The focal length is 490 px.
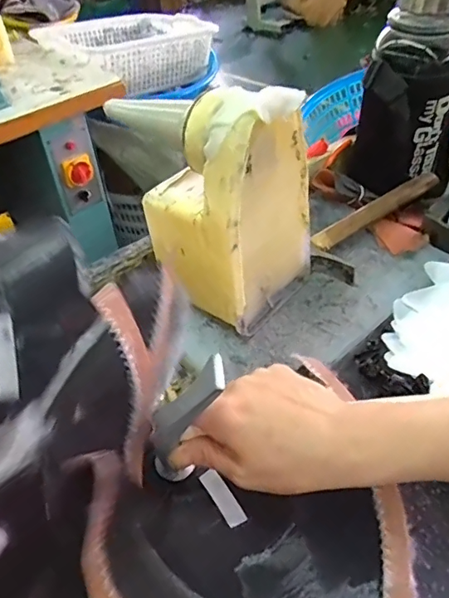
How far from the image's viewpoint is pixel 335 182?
1.918 feet

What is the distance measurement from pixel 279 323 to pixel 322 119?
0.864 metres

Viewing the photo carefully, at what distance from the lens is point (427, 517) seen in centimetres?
33.8

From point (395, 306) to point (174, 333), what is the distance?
0.232 metres

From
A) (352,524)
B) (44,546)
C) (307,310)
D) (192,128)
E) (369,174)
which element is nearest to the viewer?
(44,546)

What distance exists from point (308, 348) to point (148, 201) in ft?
0.653

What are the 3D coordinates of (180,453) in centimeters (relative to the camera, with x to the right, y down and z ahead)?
(-2.8, 10.0, 31.7)

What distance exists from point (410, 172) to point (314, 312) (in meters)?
0.252

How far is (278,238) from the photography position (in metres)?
0.461

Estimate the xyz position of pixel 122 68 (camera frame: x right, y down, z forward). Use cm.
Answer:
(-27.1, -61.5, 129.1)

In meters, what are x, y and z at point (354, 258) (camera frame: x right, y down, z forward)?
(0.144, -0.045, 0.537)

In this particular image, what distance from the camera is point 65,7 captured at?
8.020 ft

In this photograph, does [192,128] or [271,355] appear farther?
[271,355]

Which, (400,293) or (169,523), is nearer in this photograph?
(169,523)

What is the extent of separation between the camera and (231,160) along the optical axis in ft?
1.174

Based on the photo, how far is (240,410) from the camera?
0.288m

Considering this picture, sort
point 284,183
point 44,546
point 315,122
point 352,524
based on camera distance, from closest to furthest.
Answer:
point 44,546, point 352,524, point 284,183, point 315,122

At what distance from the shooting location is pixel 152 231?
1.513ft

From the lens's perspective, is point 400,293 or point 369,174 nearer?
point 400,293

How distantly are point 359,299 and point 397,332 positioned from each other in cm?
5.6

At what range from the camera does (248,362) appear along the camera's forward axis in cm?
44.5

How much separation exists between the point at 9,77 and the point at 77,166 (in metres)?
0.279

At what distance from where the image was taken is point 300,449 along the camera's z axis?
0.276 m
